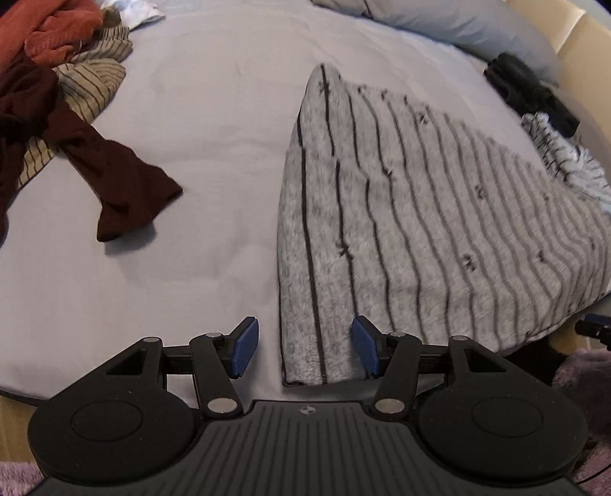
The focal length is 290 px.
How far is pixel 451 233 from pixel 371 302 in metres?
0.108

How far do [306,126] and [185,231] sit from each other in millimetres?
131

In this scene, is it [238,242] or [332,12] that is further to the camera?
[332,12]

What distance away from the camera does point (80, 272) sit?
170 mm

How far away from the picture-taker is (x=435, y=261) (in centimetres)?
20.8

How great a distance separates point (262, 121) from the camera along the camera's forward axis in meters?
0.267

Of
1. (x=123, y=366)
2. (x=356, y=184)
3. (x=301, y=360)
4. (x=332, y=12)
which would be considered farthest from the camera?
(x=332, y=12)

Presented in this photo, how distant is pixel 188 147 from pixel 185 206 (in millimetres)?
67

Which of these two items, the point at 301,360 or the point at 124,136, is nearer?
the point at 301,360

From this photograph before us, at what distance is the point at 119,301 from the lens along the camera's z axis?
6.68 inches

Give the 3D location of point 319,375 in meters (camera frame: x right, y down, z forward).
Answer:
(0.007, 0.069, 0.152)

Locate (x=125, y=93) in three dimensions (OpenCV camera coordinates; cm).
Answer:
(-22.2, -19.7, 25.6)

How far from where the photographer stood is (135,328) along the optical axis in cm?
16.6

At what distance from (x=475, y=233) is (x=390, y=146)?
11.5 cm

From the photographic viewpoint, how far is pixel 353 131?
24.1cm

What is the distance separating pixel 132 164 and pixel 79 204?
6.4cm

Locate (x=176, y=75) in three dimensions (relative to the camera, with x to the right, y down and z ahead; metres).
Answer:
(-0.167, -0.229, 0.285)

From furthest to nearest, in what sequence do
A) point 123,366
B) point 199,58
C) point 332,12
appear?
1. point 332,12
2. point 199,58
3. point 123,366

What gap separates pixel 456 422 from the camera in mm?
49

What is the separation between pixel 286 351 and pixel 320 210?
99 mm

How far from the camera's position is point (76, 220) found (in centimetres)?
18.4

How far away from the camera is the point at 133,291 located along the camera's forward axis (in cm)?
17.5

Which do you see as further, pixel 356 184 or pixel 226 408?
pixel 356 184
